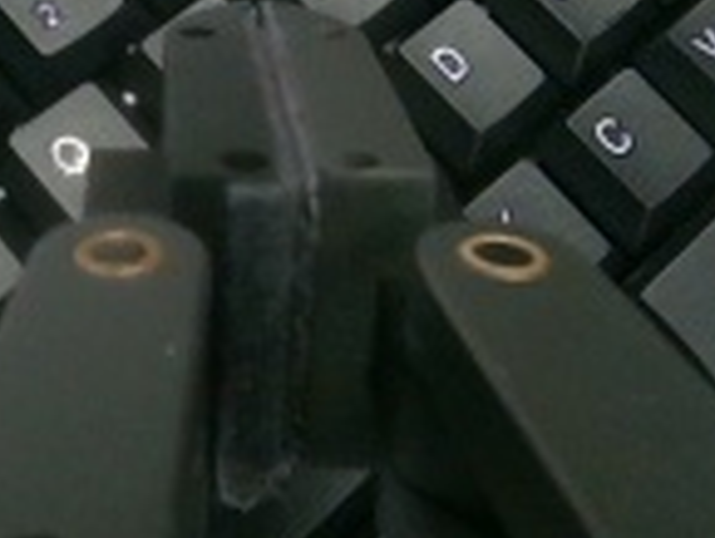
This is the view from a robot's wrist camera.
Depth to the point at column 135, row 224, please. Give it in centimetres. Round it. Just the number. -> 8
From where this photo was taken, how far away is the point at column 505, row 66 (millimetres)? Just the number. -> 129
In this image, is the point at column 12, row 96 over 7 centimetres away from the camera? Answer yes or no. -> Yes
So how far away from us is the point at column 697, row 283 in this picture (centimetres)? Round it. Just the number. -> 13
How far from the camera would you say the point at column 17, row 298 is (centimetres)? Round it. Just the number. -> 7
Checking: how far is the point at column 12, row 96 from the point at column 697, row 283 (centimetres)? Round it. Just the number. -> 8
